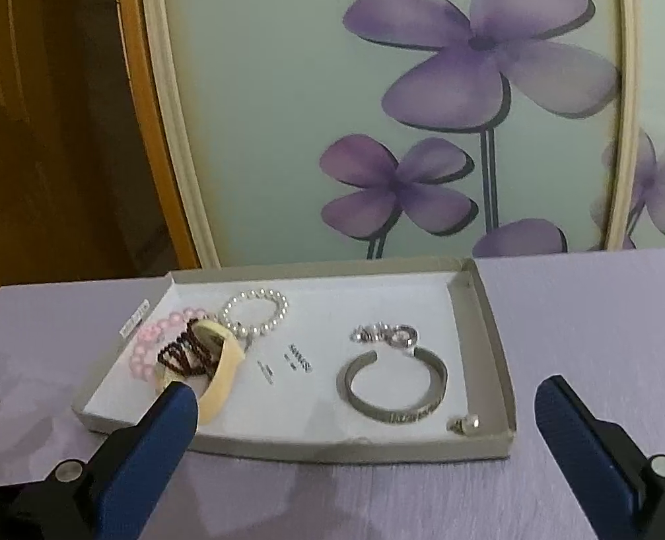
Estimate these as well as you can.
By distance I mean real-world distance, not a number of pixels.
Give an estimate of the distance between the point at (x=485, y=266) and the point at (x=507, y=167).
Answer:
Roughly 14.4 inches
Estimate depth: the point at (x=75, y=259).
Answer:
Roughly 60.5 inches
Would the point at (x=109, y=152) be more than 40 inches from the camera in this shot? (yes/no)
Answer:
Yes
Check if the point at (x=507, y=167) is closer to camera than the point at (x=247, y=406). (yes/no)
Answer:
No
